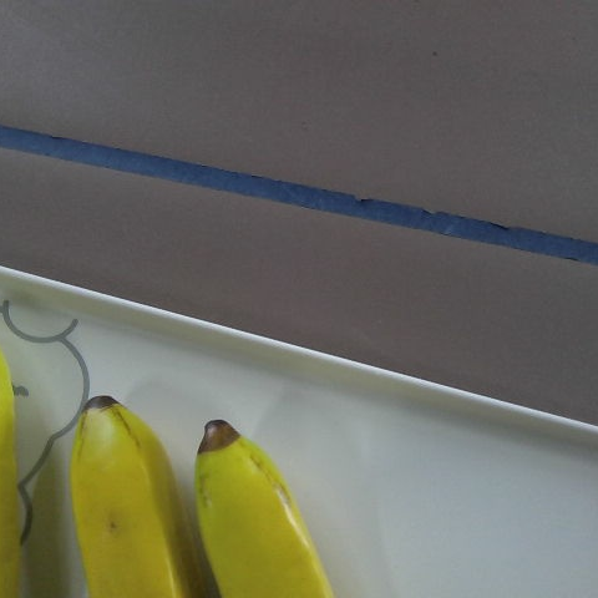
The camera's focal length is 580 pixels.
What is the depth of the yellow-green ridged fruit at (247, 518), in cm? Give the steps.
Physical size ≈ 3.2 cm
Opposite edges: (203, 536), (294, 500)
Apparent size = √((294 - 203)² + (536 - 500)²) = 98 px
Distance = focal length × physical size / apparent size = 580 × 3.2 / 98 = 18.9 cm
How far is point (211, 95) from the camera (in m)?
0.260
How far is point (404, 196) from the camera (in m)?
0.254
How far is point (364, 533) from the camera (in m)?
0.223
